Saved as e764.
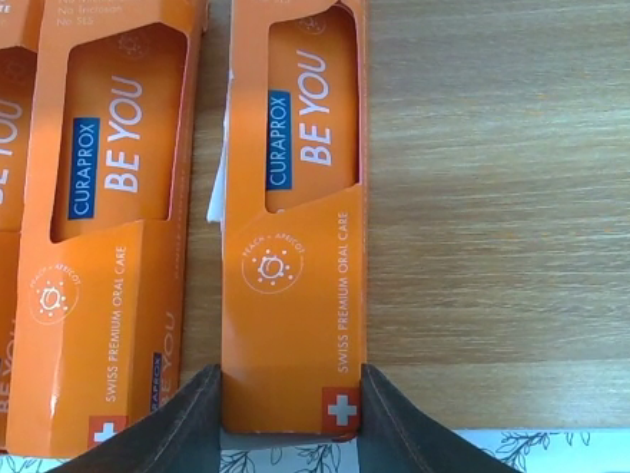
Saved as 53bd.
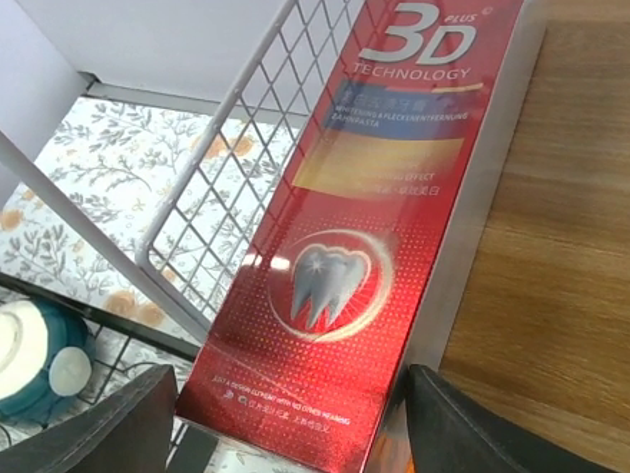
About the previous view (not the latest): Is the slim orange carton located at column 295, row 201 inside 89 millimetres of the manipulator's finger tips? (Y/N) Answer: Y.
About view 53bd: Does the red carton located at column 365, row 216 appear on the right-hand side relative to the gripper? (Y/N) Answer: Y.
